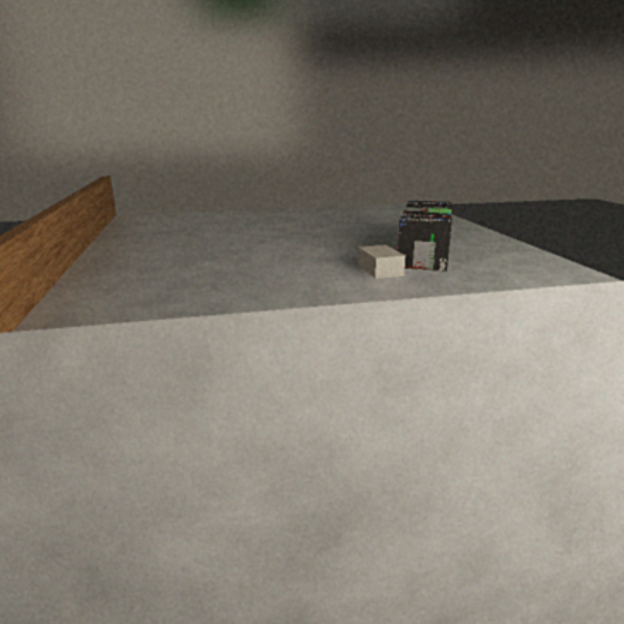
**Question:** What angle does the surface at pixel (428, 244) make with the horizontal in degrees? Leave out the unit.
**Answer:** 90

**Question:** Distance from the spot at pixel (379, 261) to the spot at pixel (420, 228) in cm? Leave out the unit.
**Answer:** 9.8

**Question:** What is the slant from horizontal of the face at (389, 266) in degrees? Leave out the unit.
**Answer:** 90

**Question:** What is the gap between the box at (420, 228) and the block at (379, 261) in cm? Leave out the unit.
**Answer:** 0.8

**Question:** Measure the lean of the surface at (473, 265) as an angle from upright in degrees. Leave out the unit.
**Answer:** 90

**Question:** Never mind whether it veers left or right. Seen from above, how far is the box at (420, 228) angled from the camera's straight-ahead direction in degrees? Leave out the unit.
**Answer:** 15

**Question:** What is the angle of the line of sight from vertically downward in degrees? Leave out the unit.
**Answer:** 68

